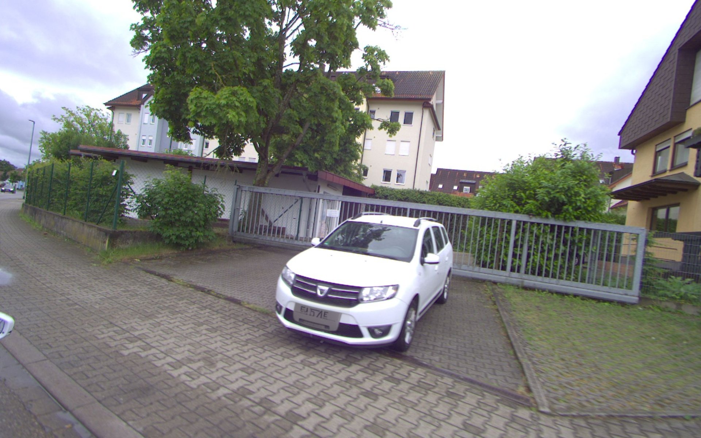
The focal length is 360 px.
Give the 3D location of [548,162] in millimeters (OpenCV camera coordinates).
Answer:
(5053, -1633, 9262)

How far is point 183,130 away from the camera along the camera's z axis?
1313 centimetres

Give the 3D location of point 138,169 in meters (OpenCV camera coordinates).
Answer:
(-10.75, -2.89, 18.10)

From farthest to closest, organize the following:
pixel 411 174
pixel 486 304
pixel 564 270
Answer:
1. pixel 411 174
2. pixel 564 270
3. pixel 486 304

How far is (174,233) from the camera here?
853cm

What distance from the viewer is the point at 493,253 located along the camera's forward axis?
30.2 feet

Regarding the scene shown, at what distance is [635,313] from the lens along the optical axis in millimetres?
7105

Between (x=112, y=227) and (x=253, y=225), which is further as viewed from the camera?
(x=253, y=225)

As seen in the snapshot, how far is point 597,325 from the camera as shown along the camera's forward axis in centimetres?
607

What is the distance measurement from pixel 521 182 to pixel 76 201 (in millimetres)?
13567

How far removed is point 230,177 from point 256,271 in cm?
959

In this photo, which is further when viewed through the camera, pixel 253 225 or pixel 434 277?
pixel 253 225

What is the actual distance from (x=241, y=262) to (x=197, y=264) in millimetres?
1044

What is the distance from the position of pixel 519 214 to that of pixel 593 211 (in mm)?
1527

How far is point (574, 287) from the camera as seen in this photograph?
8160 mm

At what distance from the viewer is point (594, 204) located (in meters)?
8.10

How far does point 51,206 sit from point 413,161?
2757 centimetres

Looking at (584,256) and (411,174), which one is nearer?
(584,256)

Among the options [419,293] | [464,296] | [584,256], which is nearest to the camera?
[419,293]

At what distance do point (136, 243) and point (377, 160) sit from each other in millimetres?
28846

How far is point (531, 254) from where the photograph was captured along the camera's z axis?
340 inches

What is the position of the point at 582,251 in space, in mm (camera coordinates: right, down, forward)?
(5314, 511, 8327)

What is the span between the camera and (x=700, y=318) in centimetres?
762
